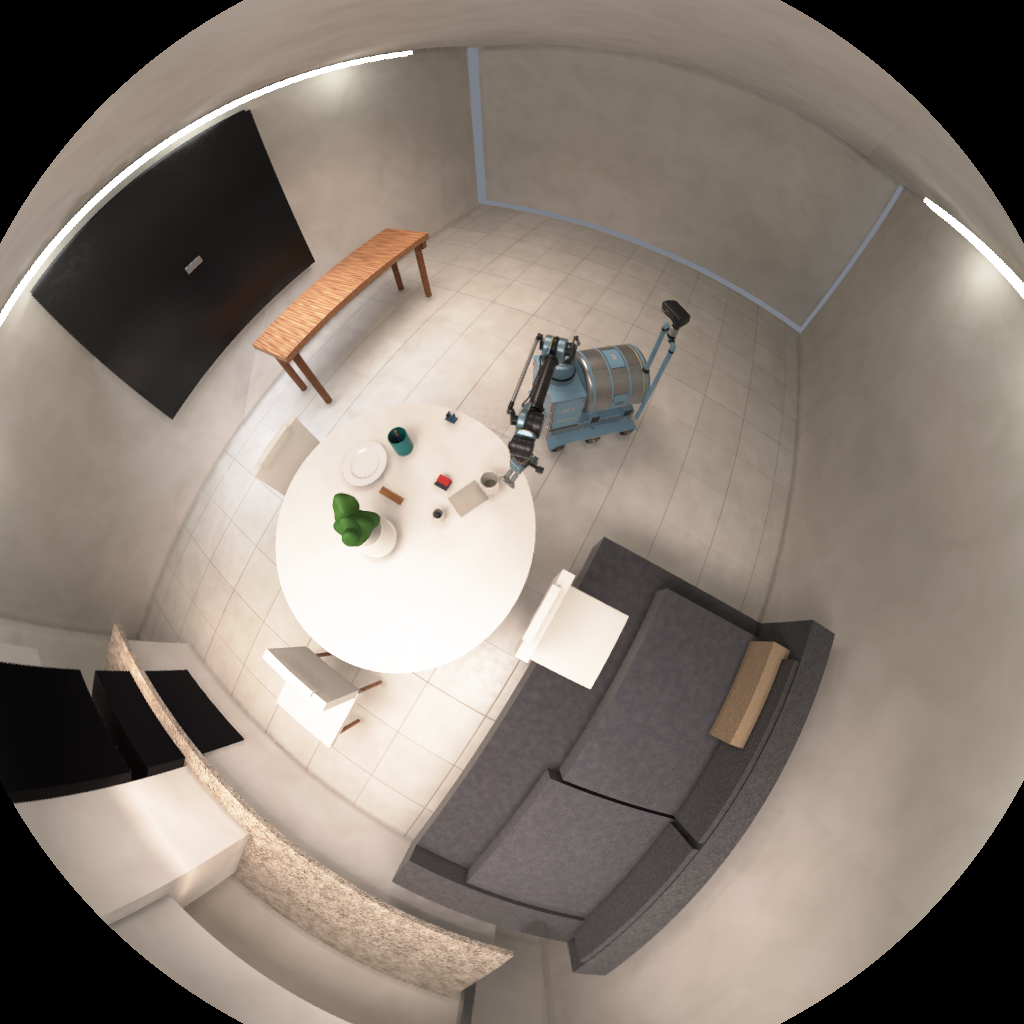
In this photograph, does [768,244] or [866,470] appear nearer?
[866,470]

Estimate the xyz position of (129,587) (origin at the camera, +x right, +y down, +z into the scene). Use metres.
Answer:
(-3.759, 0.742, 1.861)

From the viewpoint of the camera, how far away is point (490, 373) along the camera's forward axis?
279.0 centimetres

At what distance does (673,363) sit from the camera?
9.342 ft

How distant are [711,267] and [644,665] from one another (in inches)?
193.47

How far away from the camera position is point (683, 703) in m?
1.46

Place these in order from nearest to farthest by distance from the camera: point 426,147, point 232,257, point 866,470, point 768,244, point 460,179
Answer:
point 866,470 → point 232,257 → point 426,147 → point 768,244 → point 460,179

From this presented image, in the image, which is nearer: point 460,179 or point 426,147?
point 426,147

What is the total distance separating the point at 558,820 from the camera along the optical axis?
4.203 ft

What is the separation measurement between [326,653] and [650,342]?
3744 millimetres

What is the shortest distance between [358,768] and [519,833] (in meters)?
1.30

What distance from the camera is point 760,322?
123.54 inches

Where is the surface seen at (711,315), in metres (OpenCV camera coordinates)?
(2.295, -2.261, 3.107)

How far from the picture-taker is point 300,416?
8.900 ft

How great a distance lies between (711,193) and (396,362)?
4.23 meters

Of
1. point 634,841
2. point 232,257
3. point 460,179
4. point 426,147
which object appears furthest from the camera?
point 460,179

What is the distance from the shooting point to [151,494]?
1.94 m

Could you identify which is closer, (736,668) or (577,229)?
(736,668)

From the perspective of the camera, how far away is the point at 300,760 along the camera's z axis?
184.4 centimetres

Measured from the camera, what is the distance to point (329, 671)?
1.59 m

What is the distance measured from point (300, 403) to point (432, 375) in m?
1.32

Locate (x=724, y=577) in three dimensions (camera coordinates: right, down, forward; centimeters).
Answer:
(159.9, 49.3, 225.7)

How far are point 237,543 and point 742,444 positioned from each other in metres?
4.52
